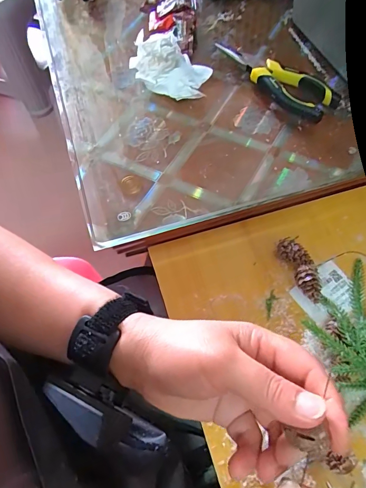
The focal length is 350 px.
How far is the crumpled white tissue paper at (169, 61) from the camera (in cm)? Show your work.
Edge pixels: (134, 44), (212, 70)
Real size across the view ≈ 9.3 cm
Apparent size = √((212 - 134)² + (70 - 44)²) = 82 px
Distance = focal length × real size / apparent size = 350 × 9.3 / 82 = 39.7 cm
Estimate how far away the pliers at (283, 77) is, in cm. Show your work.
Edge pixels: (215, 45), (337, 106)
Real size across the view ≈ 15.8 cm
Apparent size = √((337 - 215)² + (106 - 45)²) = 136 px
Distance = focal length × real size / apparent size = 350 × 15.8 / 136 = 40.7 cm
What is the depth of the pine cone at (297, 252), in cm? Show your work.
Edge pixels: (285, 237), (310, 265)
Real size across the view ≈ 3.7 cm
Apparent size = √((310 - 285)² + (265 - 237)²) = 38 px
Distance = focal length × real size / apparent size = 350 × 3.7 / 38 = 34.1 cm
